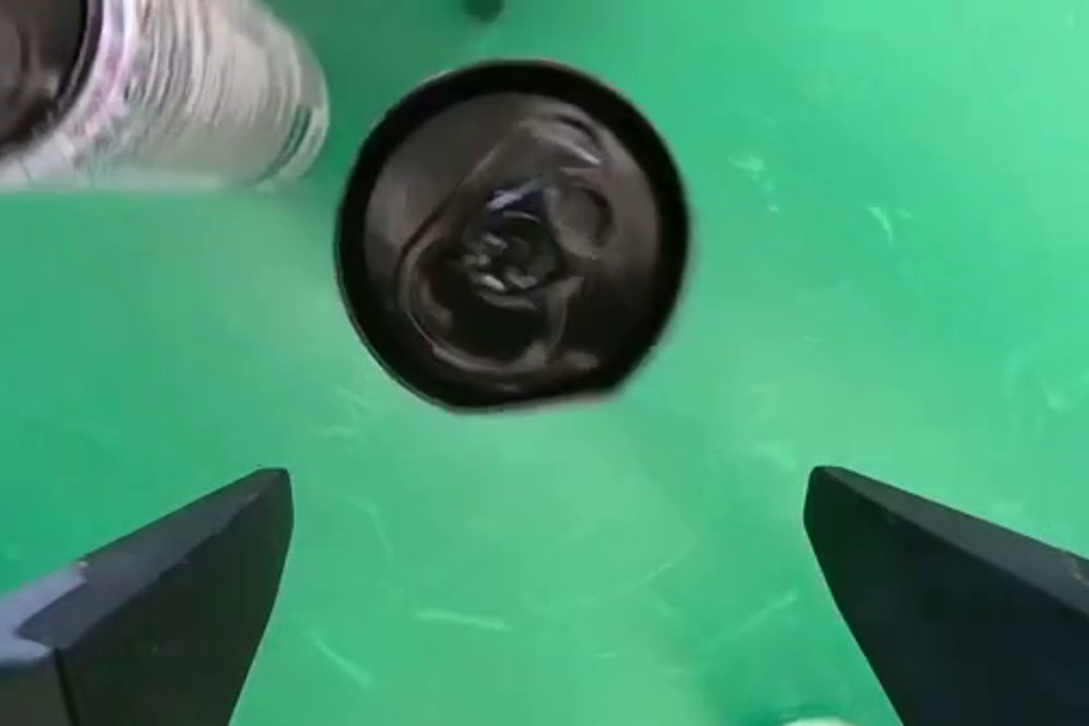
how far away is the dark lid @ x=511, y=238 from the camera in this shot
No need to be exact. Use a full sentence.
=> The picture puts the dark lid @ x=511, y=238 at a depth of 15 cm.
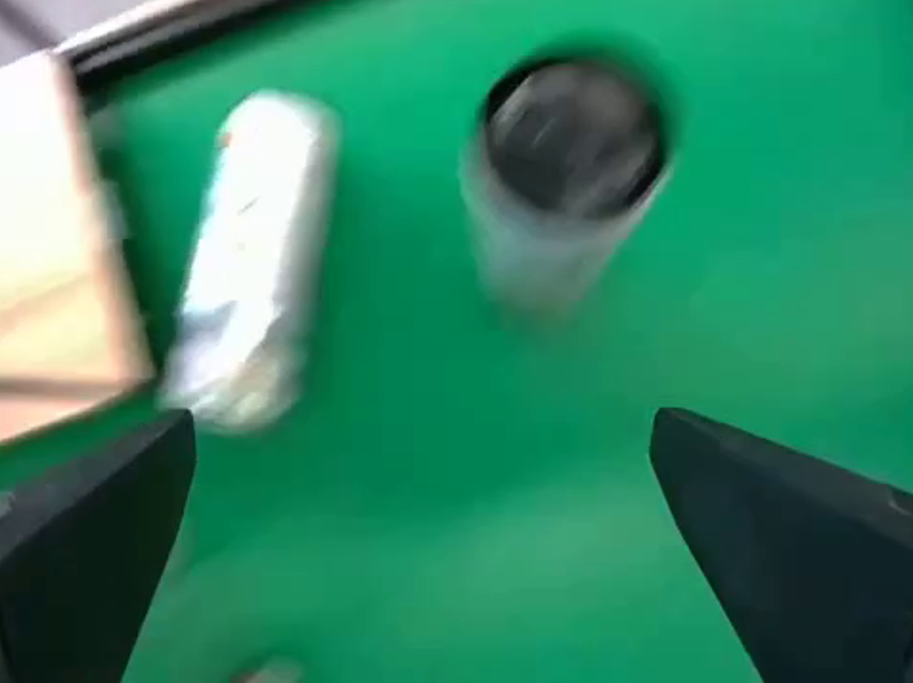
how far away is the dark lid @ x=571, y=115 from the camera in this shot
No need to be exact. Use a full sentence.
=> The picture puts the dark lid @ x=571, y=115 at a depth of 20 cm.
